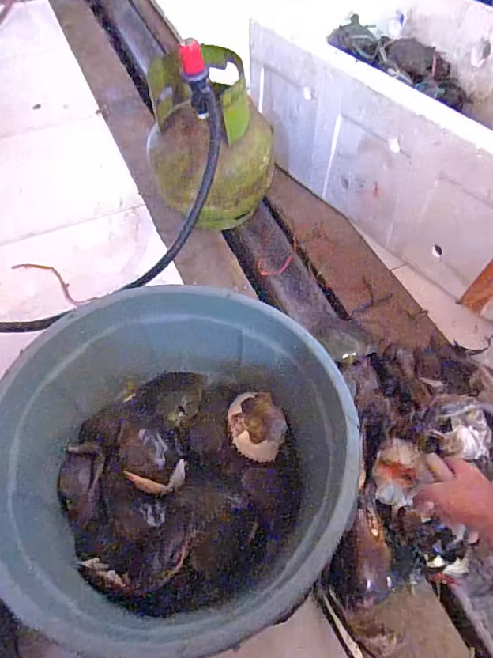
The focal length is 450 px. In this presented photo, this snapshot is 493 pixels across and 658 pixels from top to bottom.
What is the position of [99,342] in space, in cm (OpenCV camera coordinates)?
(-20.9, 1.9, 64.4)

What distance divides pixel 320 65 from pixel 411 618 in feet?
2.900

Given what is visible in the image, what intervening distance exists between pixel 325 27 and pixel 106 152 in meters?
0.610

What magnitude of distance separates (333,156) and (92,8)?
3.755 feet

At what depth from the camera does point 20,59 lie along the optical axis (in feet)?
4.313

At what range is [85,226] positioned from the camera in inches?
38.05

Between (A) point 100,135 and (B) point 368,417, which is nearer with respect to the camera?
(B) point 368,417

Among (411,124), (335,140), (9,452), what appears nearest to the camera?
(9,452)

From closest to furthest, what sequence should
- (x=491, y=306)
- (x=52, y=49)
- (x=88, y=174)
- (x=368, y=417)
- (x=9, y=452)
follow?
1. (x=9, y=452)
2. (x=368, y=417)
3. (x=491, y=306)
4. (x=88, y=174)
5. (x=52, y=49)

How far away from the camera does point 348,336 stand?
80.4 cm

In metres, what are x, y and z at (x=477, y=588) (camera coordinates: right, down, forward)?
(0.310, 0.347, 0.605)

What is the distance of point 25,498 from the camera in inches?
21.55

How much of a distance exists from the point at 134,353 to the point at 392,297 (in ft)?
1.637

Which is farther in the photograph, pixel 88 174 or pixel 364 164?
pixel 88 174

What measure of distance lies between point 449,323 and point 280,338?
1.463ft

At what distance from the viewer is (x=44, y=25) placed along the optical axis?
1.418m

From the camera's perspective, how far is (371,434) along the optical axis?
63.5cm

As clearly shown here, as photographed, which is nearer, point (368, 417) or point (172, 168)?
point (368, 417)

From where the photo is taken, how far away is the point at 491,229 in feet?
2.380

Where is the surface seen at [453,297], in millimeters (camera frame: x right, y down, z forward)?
(398, -60, 866)

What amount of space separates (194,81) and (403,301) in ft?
1.794

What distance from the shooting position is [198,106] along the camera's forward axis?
2.670ft

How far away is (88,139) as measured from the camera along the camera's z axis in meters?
1.129
